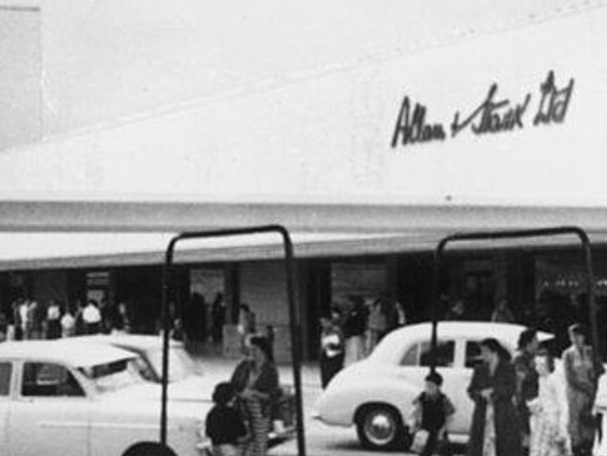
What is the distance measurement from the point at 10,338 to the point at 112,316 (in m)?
4.17

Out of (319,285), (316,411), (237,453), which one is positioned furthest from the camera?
(319,285)

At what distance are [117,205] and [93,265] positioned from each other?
37.0 metres

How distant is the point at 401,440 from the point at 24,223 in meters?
8.87

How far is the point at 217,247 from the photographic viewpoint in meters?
38.3

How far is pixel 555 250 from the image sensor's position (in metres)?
32.5

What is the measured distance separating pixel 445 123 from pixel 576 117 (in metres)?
4.68

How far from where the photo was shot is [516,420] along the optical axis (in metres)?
14.6

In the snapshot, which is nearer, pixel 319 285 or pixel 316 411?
pixel 316 411

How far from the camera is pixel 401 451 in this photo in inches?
800

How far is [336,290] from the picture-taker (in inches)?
1573

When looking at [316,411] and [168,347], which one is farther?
[316,411]

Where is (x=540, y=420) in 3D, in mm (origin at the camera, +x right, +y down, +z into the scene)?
(2122, 1724, 14190)

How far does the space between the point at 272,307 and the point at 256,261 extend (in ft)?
4.43

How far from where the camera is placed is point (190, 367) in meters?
18.8

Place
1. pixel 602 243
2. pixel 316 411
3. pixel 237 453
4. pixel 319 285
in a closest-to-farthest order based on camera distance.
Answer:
pixel 237 453, pixel 316 411, pixel 602 243, pixel 319 285

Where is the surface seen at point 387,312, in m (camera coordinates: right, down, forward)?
(1.84, 1.86, 34.95)

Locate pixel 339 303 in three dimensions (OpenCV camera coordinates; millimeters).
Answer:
(905, 1875, 39502)

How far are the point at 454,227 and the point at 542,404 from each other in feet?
5.86

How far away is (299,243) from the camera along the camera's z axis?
35741mm

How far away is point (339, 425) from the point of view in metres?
20.8

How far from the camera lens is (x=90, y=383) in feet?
53.4
